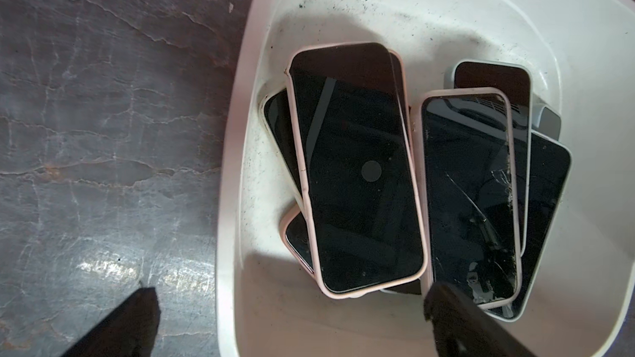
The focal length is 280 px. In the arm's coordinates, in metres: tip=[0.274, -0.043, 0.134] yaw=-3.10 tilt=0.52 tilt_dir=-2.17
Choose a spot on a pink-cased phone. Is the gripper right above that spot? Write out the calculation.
Pink-cased phone: pixel (357, 168)
Spot straight below the gripper: (242, 203)
Error right in the picture ≈ 0.068 m
Error up in the picture ≈ 0.027 m
Picture right, in the arm's axes = (cos(yaw), sin(yaw)) = (cos(-3.10), sin(-3.10)) = (-0.999, -0.042)
Picture up, in the arm's axes = (-sin(yaw), cos(yaw)) = (0.042, -0.999)
Move = error right · picture right + error up · picture up = 0.068 · (-0.999, -0.042) + 0.027 · (0.042, -0.999) = (-0.067, -0.030) m
Goal = tip + move = (0.274, -0.043) + (-0.067, -0.030) = (0.207, -0.073) m
Length of the move = √((-0.067)² + (-0.030)²) = 0.073 m
Lined up (within 0.02 m)? 0.073 ≥ 0.02, so no
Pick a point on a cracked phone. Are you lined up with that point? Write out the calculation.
Cracked phone: pixel (471, 202)
Spot straight below the gripper: (242, 203)
Error right in the picture ≈ 0.161 m
Error up in the picture ≈ -0.001 m
Picture right, in the arm's axes = (cos(yaw), sin(yaw)) = (cos(-3.10), sin(-3.10)) = (-0.999, -0.042)
Picture up, in the arm's axes = (-sin(yaw), cos(yaw)) = (0.042, -0.999)
Move = error right · picture right + error up · picture up = 0.161 · (-0.999, -0.042) + (-0.001) · (0.042, -0.999) = (-0.161, -0.006) m
Goal = tip + move = (0.274, -0.043) + (-0.161, -0.006) = (0.113, -0.049) m
Length of the move = √((-0.161)² + (-0.006)²) = 0.161 m
Lined up (within 0.02 m)? 0.161 ≥ 0.02, so no
